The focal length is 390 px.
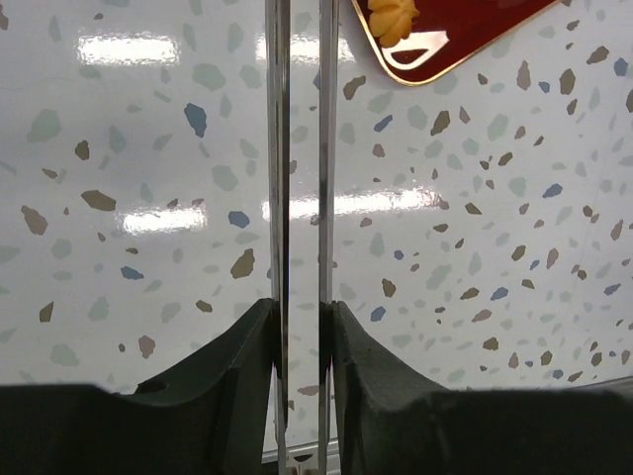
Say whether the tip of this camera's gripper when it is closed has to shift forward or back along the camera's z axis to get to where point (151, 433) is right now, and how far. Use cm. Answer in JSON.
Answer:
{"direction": "back", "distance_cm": 10.3}

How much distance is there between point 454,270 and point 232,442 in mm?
297

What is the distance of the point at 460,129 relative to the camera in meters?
0.295

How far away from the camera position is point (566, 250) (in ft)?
1.184

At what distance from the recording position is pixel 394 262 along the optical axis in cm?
32.3

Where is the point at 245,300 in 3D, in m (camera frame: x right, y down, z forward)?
(-0.061, 0.047, 0.305)

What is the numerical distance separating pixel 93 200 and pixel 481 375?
38.2cm

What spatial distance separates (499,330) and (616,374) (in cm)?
19.2

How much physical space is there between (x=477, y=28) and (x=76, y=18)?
255 millimetres

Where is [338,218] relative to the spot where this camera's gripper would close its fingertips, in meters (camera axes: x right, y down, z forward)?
(0.020, -0.042, 0.150)

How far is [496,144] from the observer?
0.306 metres

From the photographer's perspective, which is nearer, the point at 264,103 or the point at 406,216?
the point at 264,103

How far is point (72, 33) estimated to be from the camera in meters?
0.221

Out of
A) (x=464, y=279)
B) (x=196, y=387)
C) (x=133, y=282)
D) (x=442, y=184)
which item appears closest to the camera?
(x=196, y=387)

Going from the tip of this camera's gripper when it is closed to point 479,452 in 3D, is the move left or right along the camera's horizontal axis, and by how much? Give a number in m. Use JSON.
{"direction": "right", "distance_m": 0.020}

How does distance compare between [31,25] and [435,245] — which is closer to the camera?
[31,25]

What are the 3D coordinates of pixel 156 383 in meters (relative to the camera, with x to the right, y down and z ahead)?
(-0.031, 0.027, 0.071)

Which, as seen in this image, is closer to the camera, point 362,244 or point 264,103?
point 264,103

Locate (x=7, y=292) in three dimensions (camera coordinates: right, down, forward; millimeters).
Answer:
(-217, 36, 262)

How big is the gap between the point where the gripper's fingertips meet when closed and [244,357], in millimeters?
61

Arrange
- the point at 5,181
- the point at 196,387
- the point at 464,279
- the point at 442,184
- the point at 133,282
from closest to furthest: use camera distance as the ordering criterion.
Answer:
the point at 196,387
the point at 5,181
the point at 133,282
the point at 442,184
the point at 464,279

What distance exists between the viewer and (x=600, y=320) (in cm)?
40.5

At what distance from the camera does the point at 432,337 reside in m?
0.361

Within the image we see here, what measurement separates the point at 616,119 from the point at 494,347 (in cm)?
23.2

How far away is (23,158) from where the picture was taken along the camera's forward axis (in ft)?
0.777

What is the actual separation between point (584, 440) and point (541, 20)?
1.100 ft

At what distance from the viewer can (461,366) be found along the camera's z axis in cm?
38.3
